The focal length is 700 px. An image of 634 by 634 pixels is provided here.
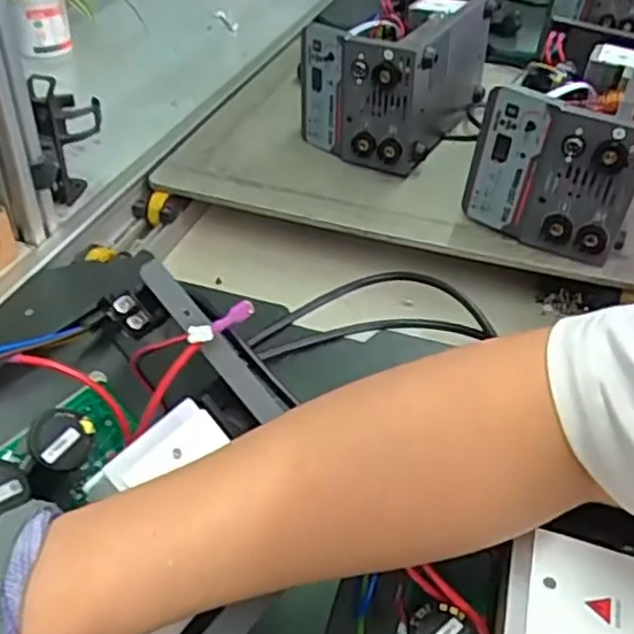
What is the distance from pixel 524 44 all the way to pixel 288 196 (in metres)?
0.759

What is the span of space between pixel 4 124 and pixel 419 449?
0.553 meters

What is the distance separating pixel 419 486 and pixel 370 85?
25.30 inches

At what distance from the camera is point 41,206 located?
0.713 meters

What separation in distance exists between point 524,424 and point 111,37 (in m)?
1.153

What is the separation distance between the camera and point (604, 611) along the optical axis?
0.293 meters

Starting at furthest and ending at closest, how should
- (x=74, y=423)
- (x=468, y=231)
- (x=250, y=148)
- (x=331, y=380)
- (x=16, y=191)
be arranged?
(x=250, y=148) → (x=468, y=231) → (x=16, y=191) → (x=331, y=380) → (x=74, y=423)

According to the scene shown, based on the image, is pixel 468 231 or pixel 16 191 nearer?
pixel 16 191

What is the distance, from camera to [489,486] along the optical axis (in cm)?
27.2

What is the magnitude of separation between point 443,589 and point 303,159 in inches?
27.09

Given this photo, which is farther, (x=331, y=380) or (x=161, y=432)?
(x=331, y=380)

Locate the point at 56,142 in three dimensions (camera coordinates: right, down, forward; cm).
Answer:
(-27.3, -18.3, 72.1)

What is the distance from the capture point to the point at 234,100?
105.1cm

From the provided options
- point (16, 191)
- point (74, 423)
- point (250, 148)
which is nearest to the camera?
point (74, 423)

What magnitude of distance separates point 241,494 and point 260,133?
75.9 cm

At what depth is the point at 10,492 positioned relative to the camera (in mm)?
293

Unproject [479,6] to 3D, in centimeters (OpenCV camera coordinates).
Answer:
(22.4, -42.7, 94.9)

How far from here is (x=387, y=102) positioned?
0.836 meters

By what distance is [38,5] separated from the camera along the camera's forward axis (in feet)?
3.477

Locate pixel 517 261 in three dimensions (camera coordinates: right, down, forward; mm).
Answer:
(217, -61, 759)

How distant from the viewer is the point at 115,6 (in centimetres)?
113.9

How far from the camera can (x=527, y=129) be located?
0.710 m

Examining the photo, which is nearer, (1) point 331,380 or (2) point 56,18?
(1) point 331,380
